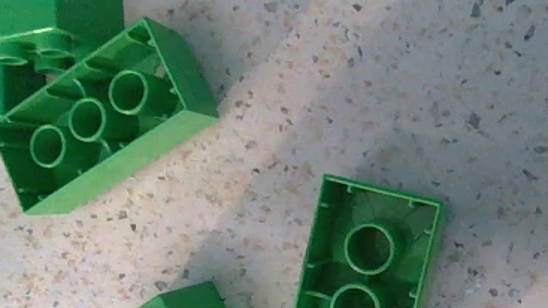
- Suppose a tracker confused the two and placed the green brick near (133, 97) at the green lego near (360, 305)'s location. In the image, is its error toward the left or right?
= right
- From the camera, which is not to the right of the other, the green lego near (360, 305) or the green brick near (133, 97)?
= the green brick
